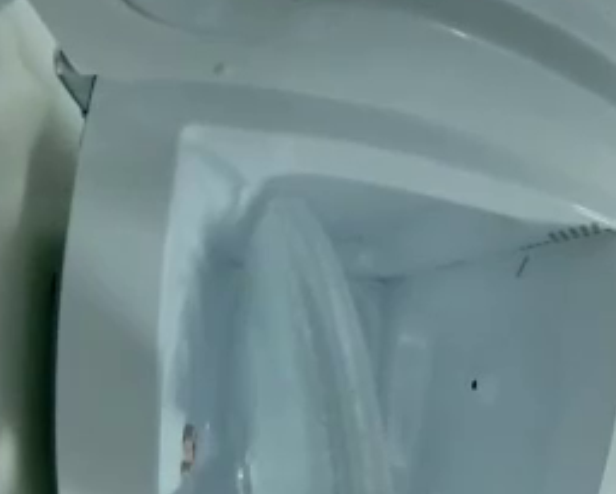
How far back from the lens is the point at (557, 350)?
A. 72 cm
B. 44 cm
C. 27 cm
D. 17 cm
D. 17 cm
Which is closer to the camera if you compare the point at (431, 177) and the point at (566, 302)?
A. the point at (566, 302)
B. the point at (431, 177)
B. the point at (431, 177)
The point at (578, 266) — depth?
A. 8 cm
B. 17 cm
B. 17 cm
Estimate how far from the lens the point at (549, 138) is.
A. 17 cm
B. 11 cm
B. 11 cm
how far away is the point at (280, 80) from the camera in this shot
A. 7 cm
B. 12 cm
B. 12 cm
For this image, determine the depth of the point at (578, 73).
A. 13 cm
B. 21 cm
C. 9 cm
C. 9 cm
How much distance lies between the point at (549, 138) and the point at (280, 80), point to point?
A. 26 cm
B. 9 cm
C. 18 cm
D. 13 cm
B. 9 cm
